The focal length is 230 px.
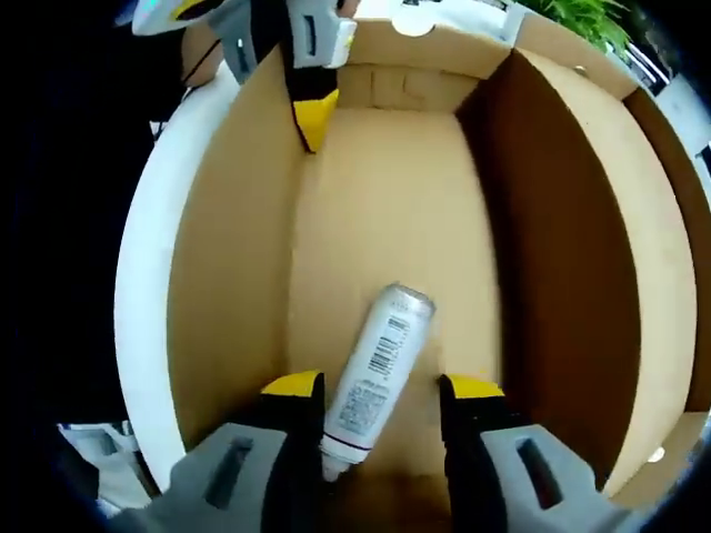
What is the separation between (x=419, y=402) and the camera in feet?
0.41

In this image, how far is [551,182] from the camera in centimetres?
10.0

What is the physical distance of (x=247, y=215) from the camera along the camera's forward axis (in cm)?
8.6

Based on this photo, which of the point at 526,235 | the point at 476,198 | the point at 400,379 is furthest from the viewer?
the point at 476,198

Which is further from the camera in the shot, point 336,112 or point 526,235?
point 336,112

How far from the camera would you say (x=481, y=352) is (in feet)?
0.43

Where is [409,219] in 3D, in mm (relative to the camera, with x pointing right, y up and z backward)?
(24, 34, -150)

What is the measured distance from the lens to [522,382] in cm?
12.5

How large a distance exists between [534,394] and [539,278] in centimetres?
7.7

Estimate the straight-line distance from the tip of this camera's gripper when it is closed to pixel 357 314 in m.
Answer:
0.04

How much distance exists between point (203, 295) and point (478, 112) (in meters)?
0.24

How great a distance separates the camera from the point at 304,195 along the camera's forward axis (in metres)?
0.15

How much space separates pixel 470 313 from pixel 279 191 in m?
0.14

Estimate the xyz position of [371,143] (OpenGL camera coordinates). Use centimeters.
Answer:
(-0.1, 9.9, -16.3)

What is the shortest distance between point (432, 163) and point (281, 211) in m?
0.12

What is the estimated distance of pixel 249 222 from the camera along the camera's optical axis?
0.291 ft

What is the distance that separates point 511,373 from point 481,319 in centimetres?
4.7

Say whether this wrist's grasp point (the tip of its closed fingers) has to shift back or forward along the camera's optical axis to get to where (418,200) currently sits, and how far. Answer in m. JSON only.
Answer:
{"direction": "forward", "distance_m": 0.026}

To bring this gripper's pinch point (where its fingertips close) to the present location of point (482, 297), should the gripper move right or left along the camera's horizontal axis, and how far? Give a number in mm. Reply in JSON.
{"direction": "right", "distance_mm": 60}

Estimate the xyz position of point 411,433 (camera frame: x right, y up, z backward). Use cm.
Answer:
(2.4, -10.1, -11.9)

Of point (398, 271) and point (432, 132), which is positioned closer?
point (398, 271)

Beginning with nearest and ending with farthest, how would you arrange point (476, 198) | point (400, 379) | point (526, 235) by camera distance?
point (400, 379)
point (526, 235)
point (476, 198)

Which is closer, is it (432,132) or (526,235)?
(526,235)

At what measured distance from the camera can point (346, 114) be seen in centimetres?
17.0

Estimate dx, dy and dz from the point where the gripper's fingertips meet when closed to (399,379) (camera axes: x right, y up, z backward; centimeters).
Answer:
(0.1, 0.5, 2.8)

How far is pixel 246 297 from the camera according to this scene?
0.09m

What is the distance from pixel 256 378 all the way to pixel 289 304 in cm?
5.5
